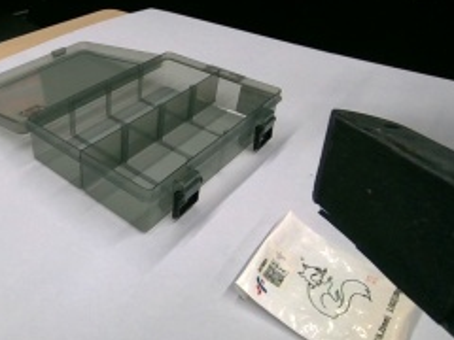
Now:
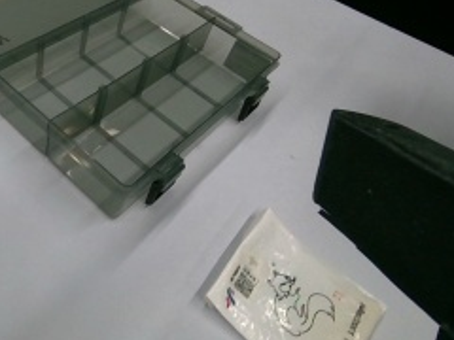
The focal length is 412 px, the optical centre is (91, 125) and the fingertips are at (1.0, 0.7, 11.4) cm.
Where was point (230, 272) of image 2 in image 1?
[257, 263]
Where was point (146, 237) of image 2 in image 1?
[177, 244]
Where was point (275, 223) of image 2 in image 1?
[298, 224]
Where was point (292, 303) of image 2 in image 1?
[325, 290]
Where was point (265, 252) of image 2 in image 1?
[292, 248]
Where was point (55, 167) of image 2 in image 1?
[91, 197]
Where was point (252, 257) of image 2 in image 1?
[279, 253]
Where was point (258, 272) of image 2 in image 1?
[287, 265]
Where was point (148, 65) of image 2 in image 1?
[162, 110]
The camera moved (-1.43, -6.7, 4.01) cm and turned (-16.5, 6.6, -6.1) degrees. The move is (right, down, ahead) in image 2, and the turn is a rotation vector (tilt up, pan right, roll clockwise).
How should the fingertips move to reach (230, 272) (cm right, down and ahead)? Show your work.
Match in image 1: (257, 263)
Lens distortion: small
Without the rotation = (257, 263) rotated by (16.5, -6.6, 6.1) degrees = (188, 150)
Disparity in y = 150 - 272 = -122 px
Pixels from centre = 150 - 125 = 25 px
Depth = (focal length * move down - pixels from centre * move ahead) / disparity = (412 * (-6.7) - 25 * 4.01) / (-122) = (-2760.4 - 100.25) / (-122) = -2860.65 / (-122) = 23.4 cm
Right of the camera = (x - centre x) * depth / focal length = (230 - 91) * 23.4 / 412 = 7.9 cm
Down from the camera = (y - centre y) * depth / focal length = (272 - 125) * 23.4 / 412 = 8.3 cm
From the fingertips = (right, down, depth) - fingertips = (7.9, 8.3, 23.4) - (1.0, 0.7, 11.4) = (6.9, 7.6, 12.0) cm
Between the fingers? no
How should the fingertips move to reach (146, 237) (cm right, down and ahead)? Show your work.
Match in image 1: (177, 244)
Lens distortion: small
Without the rotation = (177, 244) rotated by (16.5, -6.6, 6.1) degrees = (120, 127)
Disparity in y = 127 - 237 = -110 px
Pixels from centre = 127 - 125 = 2 px
Depth = (focal length * move down - pixels from centre * move ahead) / disparity = (412 * (-6.7) - 2 * 4.01) / (-110) = (-2760.4 - 8.02) / (-110) = -2768.42 / (-110) = 25.2 cm
Right of the camera = (x - centre x) * depth / focal length = (146 - 91) * 25.2 / 412 = 3.4 cm
Down from the camera = (y - centre y) * depth / focal length = (237 - 125) * 25.2 / 412 = 6.9 cm
From the fingertips = (right, down, depth) - fingertips = (3.4, 6.9, 25.2) - (1.0, 0.7, 11.4) = (2.4, 6.2, 13.8) cm
Between the fingers? no
